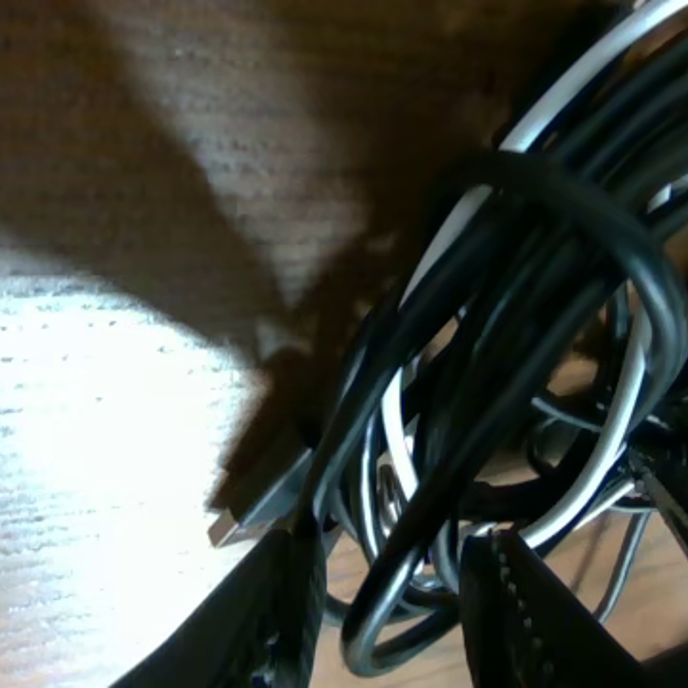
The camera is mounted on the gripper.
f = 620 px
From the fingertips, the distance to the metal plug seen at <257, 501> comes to 4 cm.
